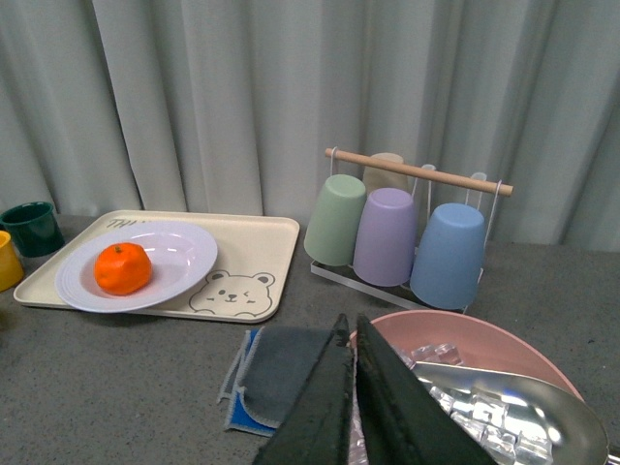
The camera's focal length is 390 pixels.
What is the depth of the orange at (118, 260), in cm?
53.5
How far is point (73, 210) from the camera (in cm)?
77.8
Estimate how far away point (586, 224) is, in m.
0.667
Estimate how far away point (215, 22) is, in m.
0.530
